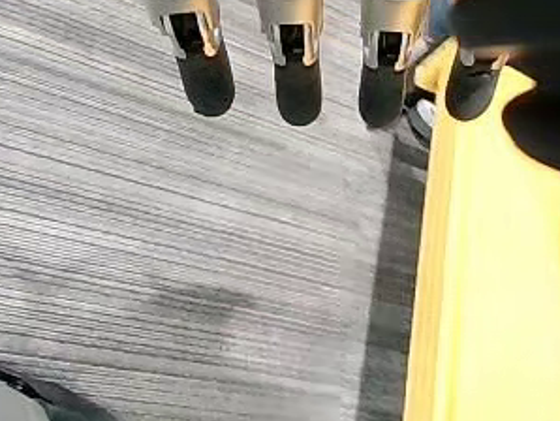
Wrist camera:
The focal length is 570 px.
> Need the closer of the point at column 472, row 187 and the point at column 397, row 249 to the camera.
The point at column 472, row 187
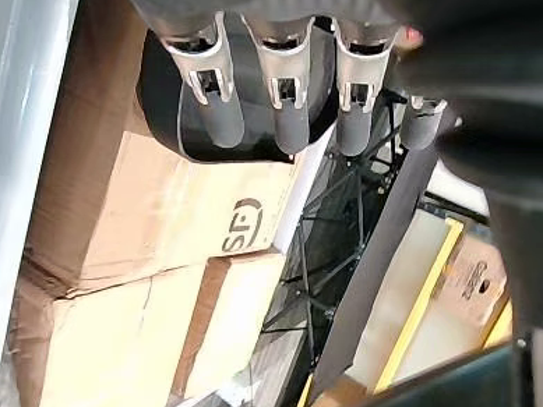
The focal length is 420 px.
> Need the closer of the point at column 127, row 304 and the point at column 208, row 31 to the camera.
The point at column 208, row 31
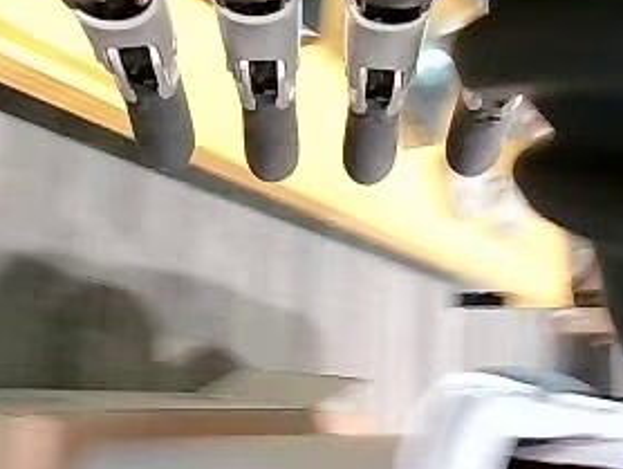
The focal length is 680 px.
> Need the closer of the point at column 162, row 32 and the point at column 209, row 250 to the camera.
The point at column 162, row 32
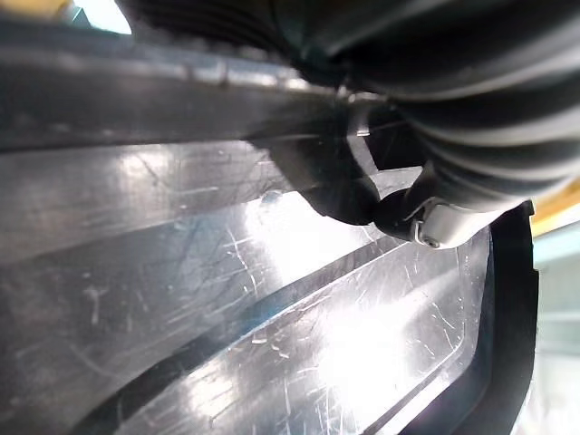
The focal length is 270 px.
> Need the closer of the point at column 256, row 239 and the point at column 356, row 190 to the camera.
The point at column 256, row 239
